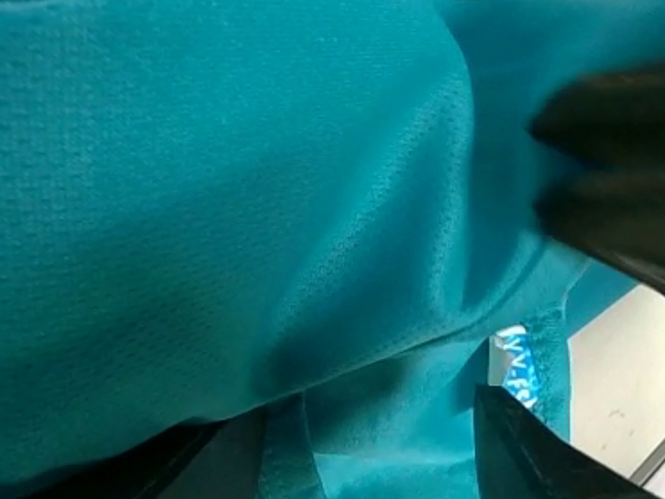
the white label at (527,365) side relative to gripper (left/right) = right
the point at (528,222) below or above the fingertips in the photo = above
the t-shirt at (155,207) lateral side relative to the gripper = left
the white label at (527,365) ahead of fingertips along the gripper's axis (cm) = 3
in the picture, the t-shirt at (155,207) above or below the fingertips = above
